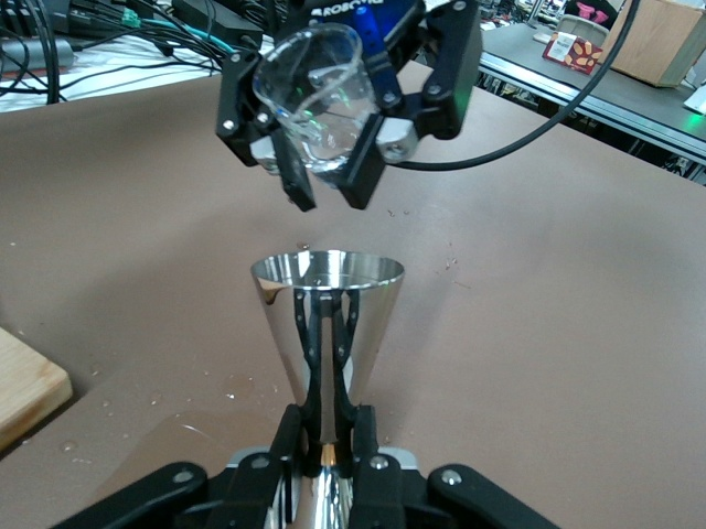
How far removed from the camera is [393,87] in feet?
0.656

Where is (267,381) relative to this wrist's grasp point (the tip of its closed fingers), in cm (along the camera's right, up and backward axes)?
(-4.4, -0.6, -9.5)

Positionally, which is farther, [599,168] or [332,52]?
[599,168]

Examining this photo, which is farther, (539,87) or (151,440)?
(539,87)

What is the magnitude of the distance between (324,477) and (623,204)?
2.377 feet

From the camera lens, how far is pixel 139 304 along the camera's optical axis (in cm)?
27.7

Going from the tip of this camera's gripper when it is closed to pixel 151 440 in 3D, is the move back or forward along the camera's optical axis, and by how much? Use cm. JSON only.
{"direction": "forward", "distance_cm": 5.1}

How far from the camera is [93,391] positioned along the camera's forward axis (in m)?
0.225

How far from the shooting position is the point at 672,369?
37.8 cm

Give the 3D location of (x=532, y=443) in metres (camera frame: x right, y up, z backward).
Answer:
(0.114, -0.114, -0.276)

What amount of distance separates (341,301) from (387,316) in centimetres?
2.0

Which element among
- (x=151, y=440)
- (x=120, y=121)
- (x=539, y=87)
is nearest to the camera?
(x=151, y=440)

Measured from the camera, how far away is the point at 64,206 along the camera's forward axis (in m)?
0.328

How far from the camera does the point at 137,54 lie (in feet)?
2.000

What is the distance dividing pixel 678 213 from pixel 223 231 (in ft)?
2.513

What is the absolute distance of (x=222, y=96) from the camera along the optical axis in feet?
0.772

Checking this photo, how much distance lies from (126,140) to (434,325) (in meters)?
0.351

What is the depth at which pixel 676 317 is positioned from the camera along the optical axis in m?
0.450

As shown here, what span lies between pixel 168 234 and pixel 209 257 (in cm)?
4.0

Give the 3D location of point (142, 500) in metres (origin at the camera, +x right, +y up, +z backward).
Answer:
(-0.050, -0.055, -0.099)

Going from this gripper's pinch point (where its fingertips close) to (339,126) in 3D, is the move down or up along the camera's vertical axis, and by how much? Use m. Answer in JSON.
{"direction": "up", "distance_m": 0.127}

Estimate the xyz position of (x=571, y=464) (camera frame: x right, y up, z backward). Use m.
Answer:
(0.138, -0.126, -0.273)

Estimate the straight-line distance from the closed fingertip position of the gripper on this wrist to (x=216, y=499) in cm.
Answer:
6.5

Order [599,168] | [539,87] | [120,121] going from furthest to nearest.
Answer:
[539,87], [599,168], [120,121]

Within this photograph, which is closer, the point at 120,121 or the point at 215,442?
the point at 215,442

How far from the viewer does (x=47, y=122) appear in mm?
410

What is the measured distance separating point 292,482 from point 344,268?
70 mm
